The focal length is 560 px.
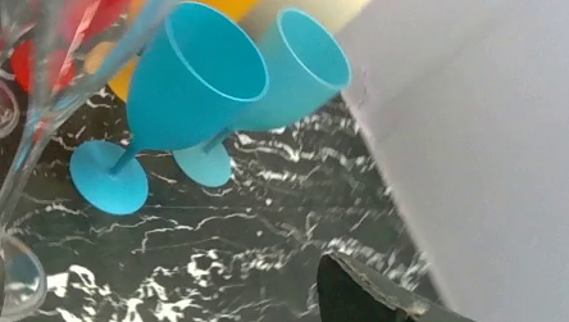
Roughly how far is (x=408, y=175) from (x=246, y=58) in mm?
449

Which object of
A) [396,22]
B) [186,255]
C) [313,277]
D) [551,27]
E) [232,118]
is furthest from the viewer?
[396,22]

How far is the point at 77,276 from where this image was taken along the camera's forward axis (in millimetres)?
390

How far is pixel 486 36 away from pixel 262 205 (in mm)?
379

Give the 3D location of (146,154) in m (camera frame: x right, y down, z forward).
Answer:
(-0.130, -0.006, 0.510)

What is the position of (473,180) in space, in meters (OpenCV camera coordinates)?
(0.232, 0.026, 0.746)

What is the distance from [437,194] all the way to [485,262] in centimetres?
10.4

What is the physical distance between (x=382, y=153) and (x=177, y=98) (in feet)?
1.707

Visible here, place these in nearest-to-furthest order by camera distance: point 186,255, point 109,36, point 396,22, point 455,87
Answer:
point 109,36, point 186,255, point 455,87, point 396,22

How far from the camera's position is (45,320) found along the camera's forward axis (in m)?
0.355

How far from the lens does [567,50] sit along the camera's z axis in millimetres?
698

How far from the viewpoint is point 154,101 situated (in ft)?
1.198

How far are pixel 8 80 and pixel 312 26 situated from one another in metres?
0.267

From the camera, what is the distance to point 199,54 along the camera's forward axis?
0.420m

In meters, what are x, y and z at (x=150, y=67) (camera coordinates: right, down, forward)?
(-0.089, -0.062, 0.361)

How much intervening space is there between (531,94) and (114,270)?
539 mm

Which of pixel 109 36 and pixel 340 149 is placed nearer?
pixel 109 36

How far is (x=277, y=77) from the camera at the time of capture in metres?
0.456

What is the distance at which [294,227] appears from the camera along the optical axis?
60.3cm

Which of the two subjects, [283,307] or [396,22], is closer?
[283,307]

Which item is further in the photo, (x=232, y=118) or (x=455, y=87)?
(x=455, y=87)

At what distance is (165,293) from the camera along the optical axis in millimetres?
439

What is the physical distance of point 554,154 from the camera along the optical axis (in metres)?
0.693
